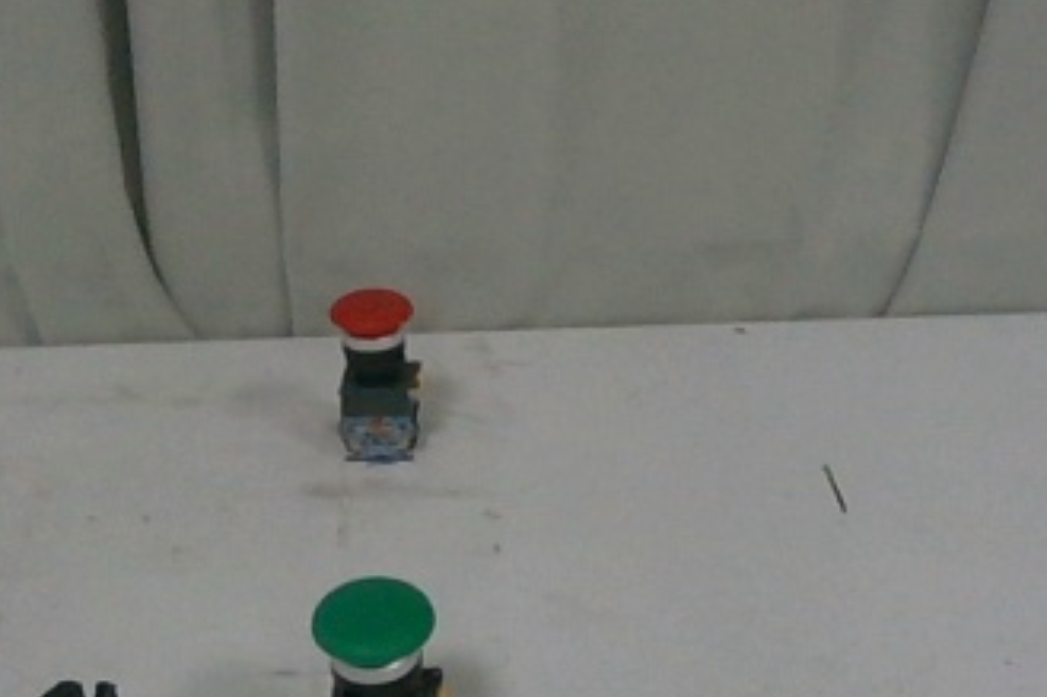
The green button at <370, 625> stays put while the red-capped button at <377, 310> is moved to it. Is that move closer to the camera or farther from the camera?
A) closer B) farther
A) closer

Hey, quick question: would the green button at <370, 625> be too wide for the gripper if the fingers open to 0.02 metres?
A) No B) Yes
B) Yes

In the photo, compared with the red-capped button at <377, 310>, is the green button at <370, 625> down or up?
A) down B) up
A) down

